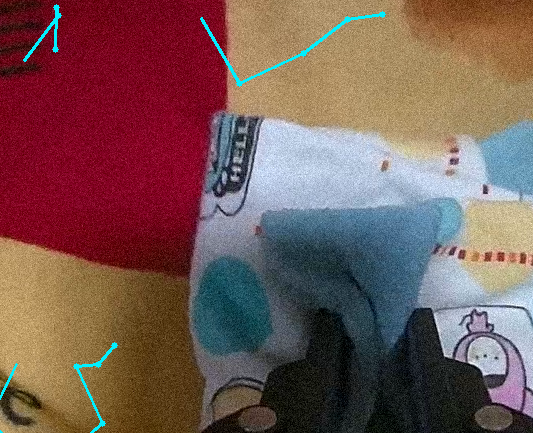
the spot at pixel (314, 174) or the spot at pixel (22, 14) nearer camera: the spot at pixel (314, 174)
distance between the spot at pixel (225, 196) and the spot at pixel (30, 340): 8cm
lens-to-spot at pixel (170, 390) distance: 13cm
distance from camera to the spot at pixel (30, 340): 13cm
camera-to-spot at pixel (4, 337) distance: 13cm
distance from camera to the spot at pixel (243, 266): 12cm
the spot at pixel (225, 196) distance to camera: 13cm
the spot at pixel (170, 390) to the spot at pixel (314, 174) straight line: 7cm
